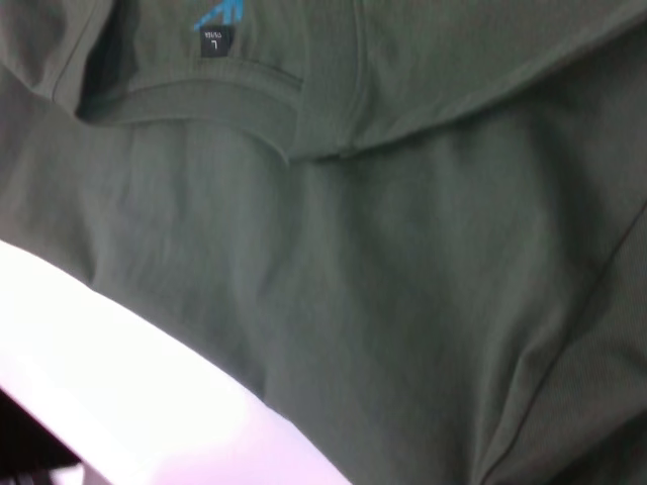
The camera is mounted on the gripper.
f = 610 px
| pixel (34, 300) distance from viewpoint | 38.2 centimetres |
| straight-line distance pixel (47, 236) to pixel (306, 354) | 18.7 centimetres |
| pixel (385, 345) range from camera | 25.5 centimetres |
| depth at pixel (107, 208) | 34.3 centimetres |
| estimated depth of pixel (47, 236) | 36.3 centimetres |
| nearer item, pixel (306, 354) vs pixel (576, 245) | Pixel (576, 245) |
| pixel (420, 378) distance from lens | 24.8 centimetres |
